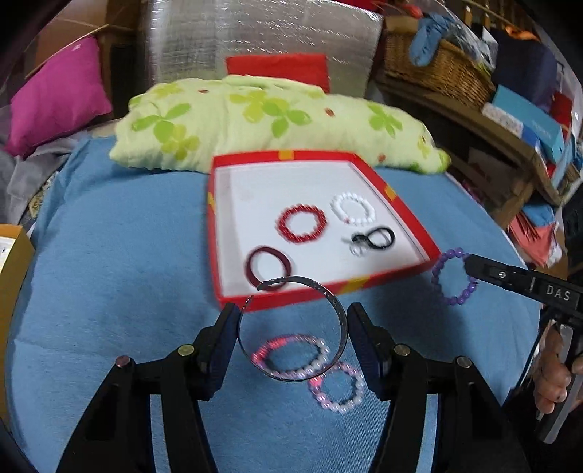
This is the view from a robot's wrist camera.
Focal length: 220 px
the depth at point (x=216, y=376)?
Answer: The distance between the camera and point (x=216, y=376) comes out to 7.5 cm.
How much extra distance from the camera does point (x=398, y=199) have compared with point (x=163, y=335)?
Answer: Relative to point (x=163, y=335), point (x=398, y=199) is further back by 14.0 cm.
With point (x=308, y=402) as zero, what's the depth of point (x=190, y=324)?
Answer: From the viewpoint, point (x=190, y=324) is farther than point (x=308, y=402) by approximately 3.1 cm.
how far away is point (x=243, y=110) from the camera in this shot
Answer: The camera is separated from point (x=243, y=110) by 33.0 cm.
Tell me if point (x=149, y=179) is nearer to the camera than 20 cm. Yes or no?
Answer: No
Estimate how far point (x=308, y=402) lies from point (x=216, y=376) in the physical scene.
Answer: Measured point to point, point (x=216, y=376) and point (x=308, y=402) are 11.2 cm apart.
